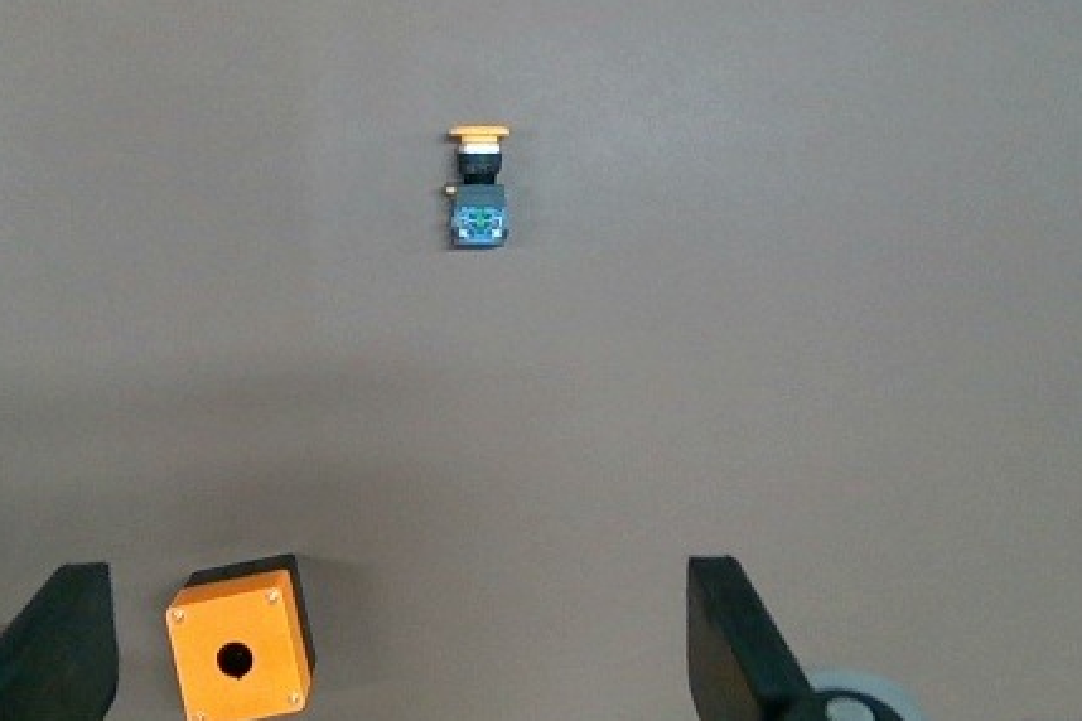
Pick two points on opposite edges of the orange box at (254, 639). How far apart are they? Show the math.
Physical span ≈ 8.1 cm
Endpoints: (175, 656), (309, 629)
Span in the image = √((309 − 175)² + (656 − 629)²) = 137 px
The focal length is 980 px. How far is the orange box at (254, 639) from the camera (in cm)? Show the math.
Distance = focal length × physical span ÷ span in the image = 980 × 8.1 ÷ 137 = 57.9 cm
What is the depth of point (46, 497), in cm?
64.8
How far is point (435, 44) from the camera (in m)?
0.645
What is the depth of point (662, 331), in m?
0.653
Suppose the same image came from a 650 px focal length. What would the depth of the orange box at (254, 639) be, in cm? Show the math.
Distance = focal length × physical span ÷ span in the image = 650 × 8.1 ÷ 137 = 38.4 cm
